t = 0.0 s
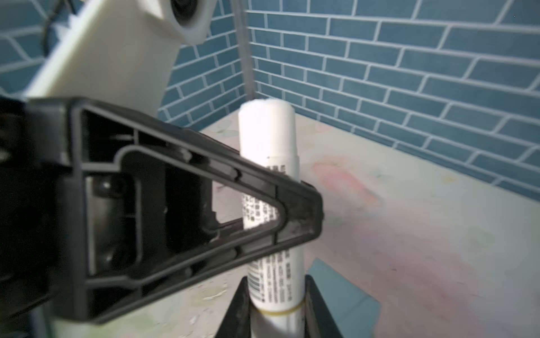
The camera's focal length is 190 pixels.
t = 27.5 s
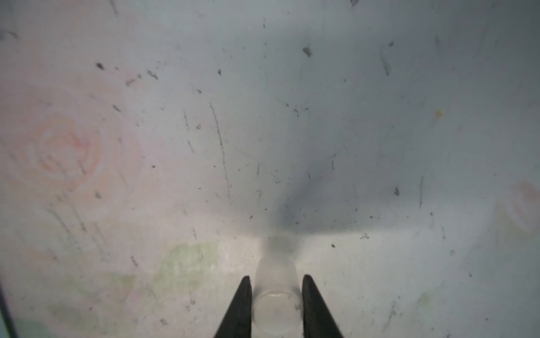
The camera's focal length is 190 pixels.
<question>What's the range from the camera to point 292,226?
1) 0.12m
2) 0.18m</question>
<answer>1)</answer>
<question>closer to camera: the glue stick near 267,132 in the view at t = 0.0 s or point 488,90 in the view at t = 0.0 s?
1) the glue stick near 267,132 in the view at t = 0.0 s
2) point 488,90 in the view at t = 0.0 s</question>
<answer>1)</answer>
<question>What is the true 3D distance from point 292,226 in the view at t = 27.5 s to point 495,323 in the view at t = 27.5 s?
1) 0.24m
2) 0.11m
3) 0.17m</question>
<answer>3)</answer>
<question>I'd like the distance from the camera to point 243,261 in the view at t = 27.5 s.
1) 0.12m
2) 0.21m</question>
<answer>1)</answer>
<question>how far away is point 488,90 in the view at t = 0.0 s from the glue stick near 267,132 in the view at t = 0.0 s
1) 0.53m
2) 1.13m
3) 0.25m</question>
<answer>1)</answer>
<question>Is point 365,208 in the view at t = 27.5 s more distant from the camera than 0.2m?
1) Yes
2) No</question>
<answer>2)</answer>
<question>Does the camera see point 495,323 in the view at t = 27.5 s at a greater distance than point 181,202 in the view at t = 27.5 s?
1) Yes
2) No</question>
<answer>1)</answer>
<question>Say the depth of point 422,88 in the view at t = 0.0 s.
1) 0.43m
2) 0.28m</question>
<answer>1)</answer>
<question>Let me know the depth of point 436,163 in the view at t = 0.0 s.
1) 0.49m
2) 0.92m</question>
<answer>1)</answer>
